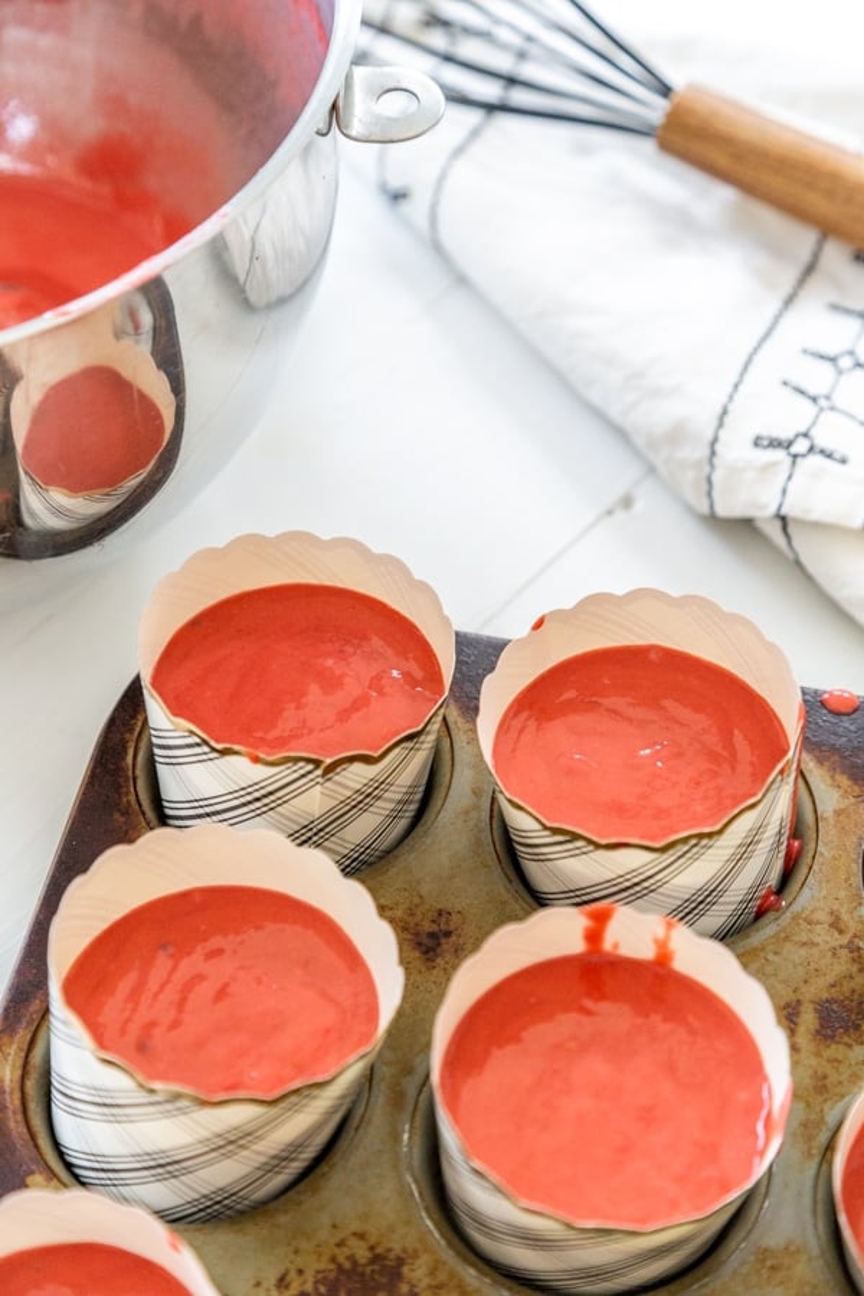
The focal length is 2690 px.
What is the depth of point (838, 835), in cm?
62.5
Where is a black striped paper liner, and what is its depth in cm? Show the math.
Position in the image: (182, 1134)
Edge pixels: (52, 1110), (320, 1151)
Span in the image = sqrt((320 - 52)**2 + (1151 - 1110)**2) = 271 px
Physical span ~ 5.5 cm
Depth = focal length * physical span / span in the image = 2690 * 5.5 / 271 = 54.6 cm
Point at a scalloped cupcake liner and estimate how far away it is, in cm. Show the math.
Position in the image: (174, 1121)
Edge pixels: (163, 1216), (246, 833)
Span in the image = sqrt((246 - 163)**2 + (1216 - 833)**2) = 392 px
Physical span ~ 8.1 cm
Depth = focal length * physical span / span in the image = 2690 * 8.1 / 392 = 55.6 cm
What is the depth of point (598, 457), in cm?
75.1
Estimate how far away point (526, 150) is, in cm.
78.3
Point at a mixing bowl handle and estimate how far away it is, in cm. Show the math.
Position in the image: (388, 104)
Edge pixels: (334, 107), (444, 101)
Span in the image = sqrt((444 - 334)**2 + (107 - 101)**2) = 110 px
Physical span ~ 2.5 cm
Depth = focal length * physical span / span in the image = 2690 * 2.5 / 110 = 61.1 cm
